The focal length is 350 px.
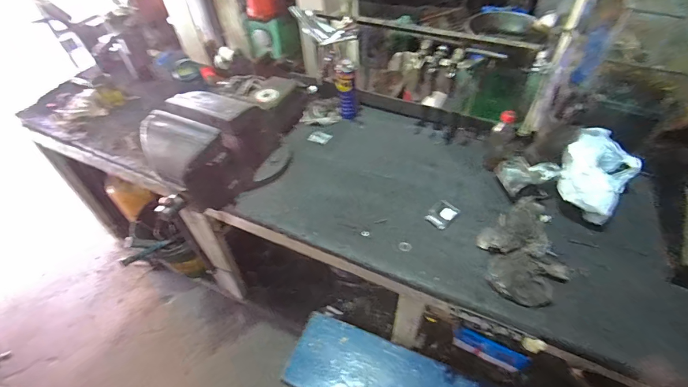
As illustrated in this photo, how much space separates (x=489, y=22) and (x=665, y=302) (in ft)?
3.069

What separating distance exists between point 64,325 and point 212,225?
1.113m

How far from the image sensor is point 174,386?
4.803ft

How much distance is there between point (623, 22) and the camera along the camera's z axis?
82.4cm

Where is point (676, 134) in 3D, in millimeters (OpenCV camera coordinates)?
(1087, -192, 1155)

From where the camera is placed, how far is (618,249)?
0.847m

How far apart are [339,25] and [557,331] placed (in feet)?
3.170

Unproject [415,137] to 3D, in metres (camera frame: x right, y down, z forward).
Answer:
(0.235, -0.182, 1.154)

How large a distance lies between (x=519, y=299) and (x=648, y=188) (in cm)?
48.1

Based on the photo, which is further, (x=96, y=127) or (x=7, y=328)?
(x=7, y=328)

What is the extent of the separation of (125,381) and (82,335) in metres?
0.368

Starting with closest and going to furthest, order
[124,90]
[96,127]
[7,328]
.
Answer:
[96,127]
[124,90]
[7,328]

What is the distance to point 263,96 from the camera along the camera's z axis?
3.580ft

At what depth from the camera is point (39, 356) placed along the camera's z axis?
5.154 ft

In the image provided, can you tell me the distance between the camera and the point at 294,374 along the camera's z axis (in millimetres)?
1064

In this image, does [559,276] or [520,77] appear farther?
[520,77]

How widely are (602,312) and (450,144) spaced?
58.1cm

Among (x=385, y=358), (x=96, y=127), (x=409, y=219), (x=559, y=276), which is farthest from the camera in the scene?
(x=96, y=127)

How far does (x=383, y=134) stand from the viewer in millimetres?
1176

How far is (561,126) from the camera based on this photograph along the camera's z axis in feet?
3.003

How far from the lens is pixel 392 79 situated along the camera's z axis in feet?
4.940

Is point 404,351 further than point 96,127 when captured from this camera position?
No

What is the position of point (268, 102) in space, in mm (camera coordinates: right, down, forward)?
(-227, -274, 1065)
